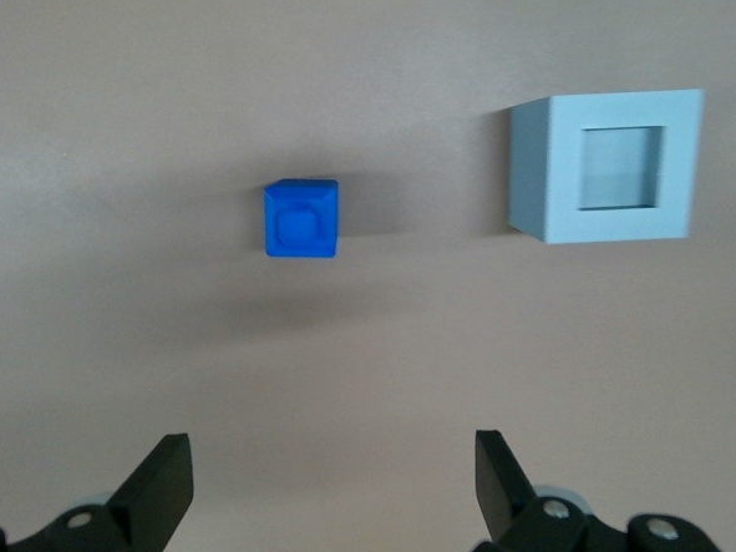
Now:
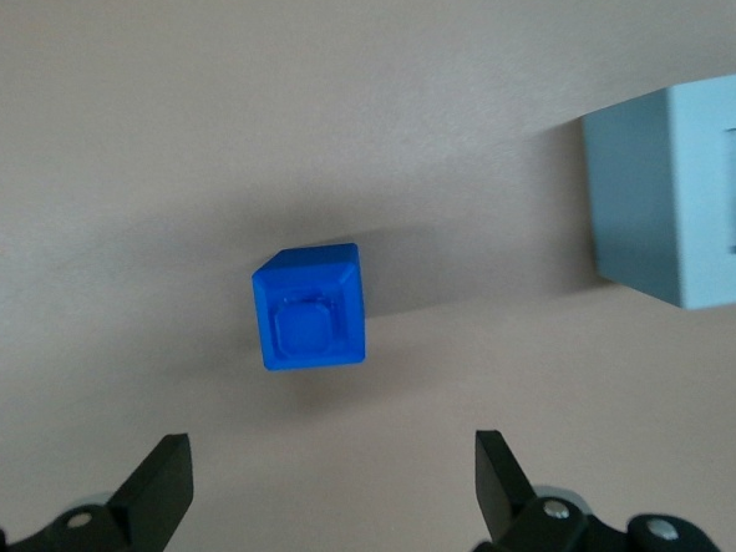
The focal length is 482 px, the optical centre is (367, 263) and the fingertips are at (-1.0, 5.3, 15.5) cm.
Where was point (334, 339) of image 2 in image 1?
[317, 239]
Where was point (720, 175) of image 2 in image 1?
[576, 158]
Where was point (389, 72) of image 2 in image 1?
[375, 56]
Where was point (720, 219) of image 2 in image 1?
[573, 188]
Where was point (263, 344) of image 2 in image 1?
[267, 237]
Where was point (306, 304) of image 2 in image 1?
[300, 211]
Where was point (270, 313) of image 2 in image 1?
[275, 214]
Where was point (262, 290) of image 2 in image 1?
[270, 199]
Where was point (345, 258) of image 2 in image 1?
[329, 186]
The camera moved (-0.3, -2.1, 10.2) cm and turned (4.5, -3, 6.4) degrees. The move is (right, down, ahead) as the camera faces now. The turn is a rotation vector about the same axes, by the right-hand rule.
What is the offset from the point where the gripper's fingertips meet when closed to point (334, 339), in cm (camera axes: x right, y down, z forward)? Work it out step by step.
Match in image 1: (317, 239)
Lens distortion: small
Without the rotation = (317, 239) rotated by (-4.5, 3, -6.4) degrees = (342, 281)
Disparity in y = 281 - 339 = -58 px
Pixels from centre = 281 - 263 = 18 px
Depth = (focal length * move down - pixels from centre * move ahead) / disparity = (482 * (-2.1) - 18 * 10.2) / (-58) = (-1012.2 - 183.6) / (-58) = -1195.8 / (-58) = 20.6 cm
Right of the camera = (x - centre x) * depth / focal length = (334 - 367) * 20.6 / 482 = -1.4 cm
Down from the camera = (y - centre y) * depth / focal length = (339 - 263) * 20.6 / 482 = 3.2 cm
Offset = (right, down, depth) - fingertips = (-1.4, 3.2, 20.6) - (-1.0, 5.3, 15.5) = (-0.4, -2.1, 5.1) cm
Would closing now pinch that exact spot? no
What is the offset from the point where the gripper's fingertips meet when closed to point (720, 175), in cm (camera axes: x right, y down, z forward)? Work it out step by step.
Match in image 1: (576, 158)
Lens distortion: small
Without the rotation = (576, 158) rotated by (-4.5, 3, -6.4) degrees = (592, 171)
Disparity in x = 592 - 720 = -128 px
Pixels from centre = 592 - 367 = 225 px
Depth = (focal length * move right - pixels from centre * move ahead) / disparity = (482 * (-0.3) - 225 * 10.2) / (-128) = (-144.6 - 2295) / (-128) = -2439.6 / (-128) = 19.1 cm
Right of the camera ≈ 14.2 cm
Down from the camera ≈ -3.6 cm
Offset = (right, down, depth) - fingertips = (14.2, -3.6, 19.1) - (-1.0, 5.3, 15.5) = (15.2, -8.9, 3.6) cm
Would closing now pinch that exact spot? no
